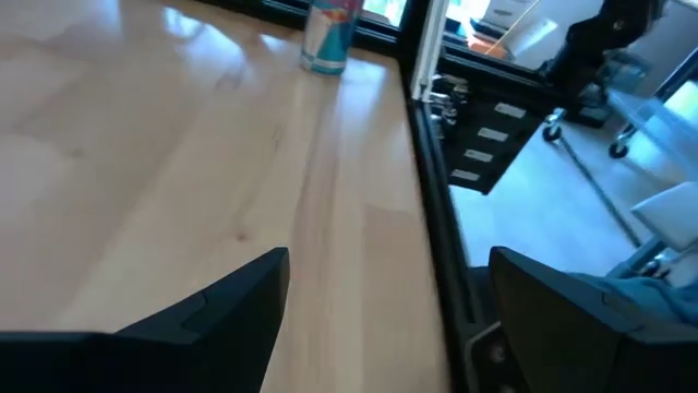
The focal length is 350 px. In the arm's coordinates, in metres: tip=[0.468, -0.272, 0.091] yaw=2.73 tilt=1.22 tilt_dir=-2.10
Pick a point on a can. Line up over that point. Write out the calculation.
Can: at (325, 16)
Going straight down, the gripper lands at: (315, 378)
Offset right in the image ≈ -0.035 m (measured parallel to the ground, though from here the point appears right of the landing spot)
Offset up in the image ≈ 0.309 m
Image right, in the arm's axes = (cos(yaw), sin(yaw)) = (cos(2.73), sin(2.73)) = (-0.916, 0.400)
Image up, in the arm's axes = (-sin(yaw), cos(yaw)) = (-0.400, -0.916)
Move = offset right × image right + offset up × image up = -0.035 × (-0.916, 0.400) + 0.309 × (-0.400, -0.916) = (-0.092, -0.297) m
New position = tip + move = (0.468, -0.272) + (-0.092, -0.297) = (0.376, -0.569) m
Length of the move = √((-0.092)² + (-0.297)²) = 0.311 m
Already lined up (within 0.02 m)? 0.311 ≥ 0.02, so no
